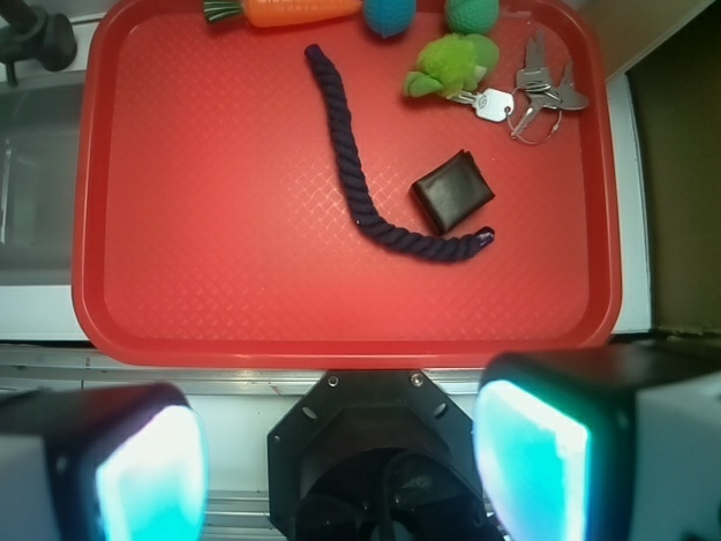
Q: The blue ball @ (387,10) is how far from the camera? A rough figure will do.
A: 0.27m
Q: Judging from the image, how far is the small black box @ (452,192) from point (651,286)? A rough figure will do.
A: 0.19m
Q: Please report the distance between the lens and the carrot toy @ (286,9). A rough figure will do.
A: 0.28m
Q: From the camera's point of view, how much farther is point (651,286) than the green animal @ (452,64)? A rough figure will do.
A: 0.04m
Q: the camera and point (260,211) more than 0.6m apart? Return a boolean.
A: false
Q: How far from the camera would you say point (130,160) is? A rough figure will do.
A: 0.28m
